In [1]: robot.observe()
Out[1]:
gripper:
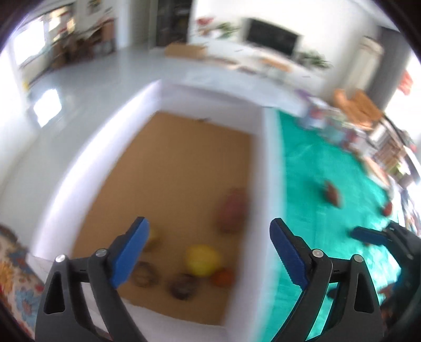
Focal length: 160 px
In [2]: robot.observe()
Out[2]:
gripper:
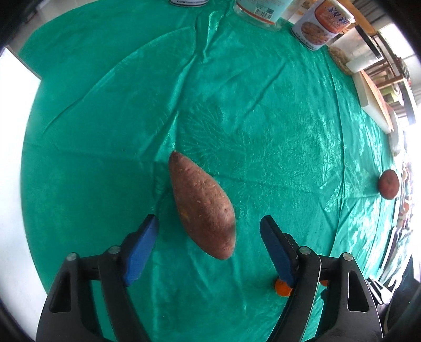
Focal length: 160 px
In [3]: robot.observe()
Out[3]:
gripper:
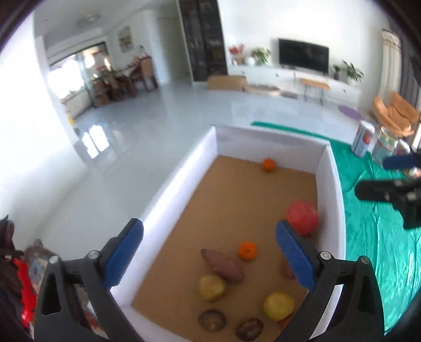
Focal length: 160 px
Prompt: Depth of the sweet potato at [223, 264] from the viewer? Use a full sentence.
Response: The camera's distance to the sweet potato at [223, 264] comes out to 215 mm.

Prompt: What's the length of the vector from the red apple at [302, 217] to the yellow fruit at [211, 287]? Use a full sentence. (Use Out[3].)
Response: The distance from the red apple at [302, 217] to the yellow fruit at [211, 287] is 175 mm.

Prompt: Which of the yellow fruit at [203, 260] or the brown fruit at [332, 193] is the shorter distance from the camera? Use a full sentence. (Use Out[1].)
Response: Comparing how far the yellow fruit at [203, 260] and the brown fruit at [332, 193] are from the camera, the nearer is the yellow fruit.

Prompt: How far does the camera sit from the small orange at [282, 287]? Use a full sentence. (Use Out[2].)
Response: The small orange at [282, 287] is at a depth of 131 mm.

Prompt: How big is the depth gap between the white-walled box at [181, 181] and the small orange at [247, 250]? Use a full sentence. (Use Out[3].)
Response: Depth-wise, the white-walled box at [181, 181] exceeds the small orange at [247, 250] by 76 mm.

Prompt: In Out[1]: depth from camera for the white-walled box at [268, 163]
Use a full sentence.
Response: The white-walled box at [268, 163] is at a depth of 233 mm.

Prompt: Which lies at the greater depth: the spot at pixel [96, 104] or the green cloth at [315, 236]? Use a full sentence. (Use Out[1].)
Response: Comparing the green cloth at [315, 236] and the spot at pixel [96, 104], the more distant object is the spot at pixel [96, 104].

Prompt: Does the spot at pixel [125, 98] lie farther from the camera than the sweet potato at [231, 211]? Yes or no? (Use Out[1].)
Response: yes

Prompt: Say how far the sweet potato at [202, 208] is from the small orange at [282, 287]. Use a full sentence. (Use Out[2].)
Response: The distance separating the sweet potato at [202, 208] and the small orange at [282, 287] is roughly 135 mm.

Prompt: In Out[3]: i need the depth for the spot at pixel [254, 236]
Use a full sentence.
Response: The camera is separated from the spot at pixel [254, 236] by 270 mm.

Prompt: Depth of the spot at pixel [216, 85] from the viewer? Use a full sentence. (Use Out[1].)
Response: The range from the camera to the spot at pixel [216, 85] is 1671 mm.

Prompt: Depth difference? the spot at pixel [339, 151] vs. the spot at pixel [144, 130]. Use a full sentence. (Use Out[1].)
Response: Taking the spot at pixel [144, 130] as the reference, the spot at pixel [339, 151] is farther away by 114 mm.

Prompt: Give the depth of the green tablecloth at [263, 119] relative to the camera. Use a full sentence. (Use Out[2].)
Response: Along the camera's viewing axis, the green tablecloth at [263, 119] is 148 mm out.

